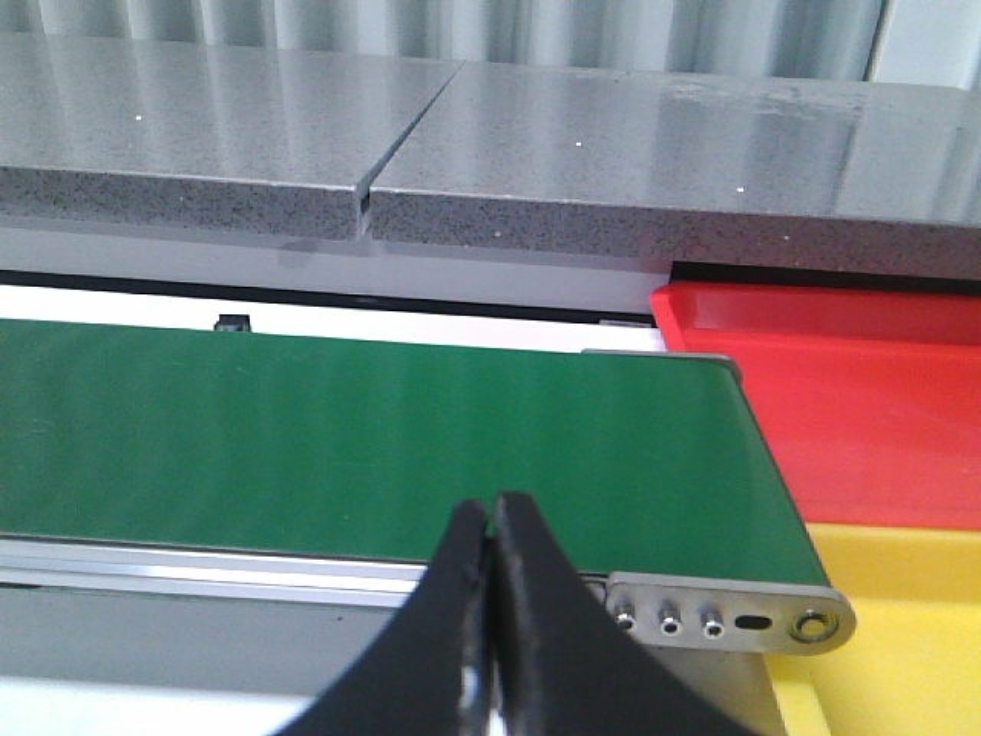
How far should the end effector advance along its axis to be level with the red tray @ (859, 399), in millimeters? The remaining forward travel before the fingers are even with the red tray @ (859, 399) is 344 mm.
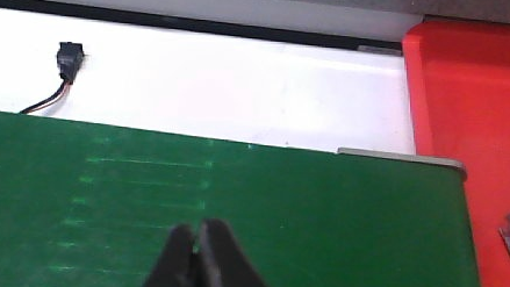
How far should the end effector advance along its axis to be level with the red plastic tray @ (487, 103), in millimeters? The remaining forward travel before the fingers are even with the red plastic tray @ (487, 103) is 357 mm.
